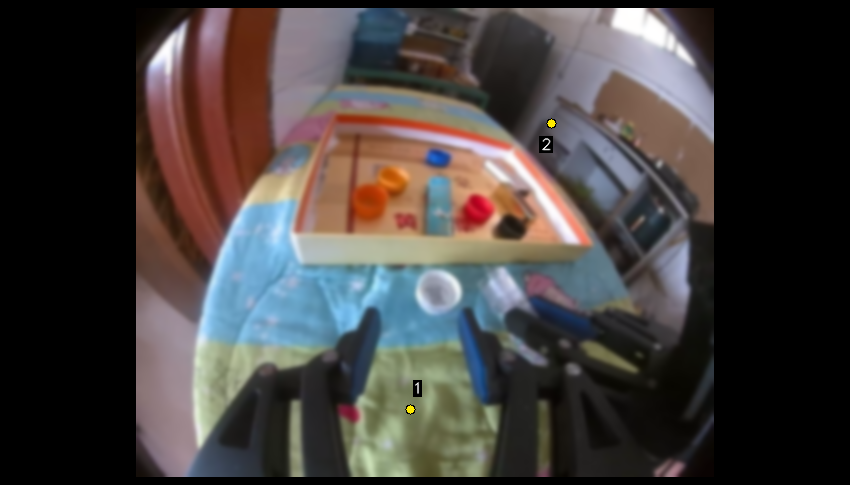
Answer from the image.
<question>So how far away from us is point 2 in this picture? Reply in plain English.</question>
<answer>About 122.9 cm from the camera.</answer>
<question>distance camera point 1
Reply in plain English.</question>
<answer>10.6 cm.</answer>
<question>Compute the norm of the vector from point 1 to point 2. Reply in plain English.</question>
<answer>Close to 183.4 cm.</answer>
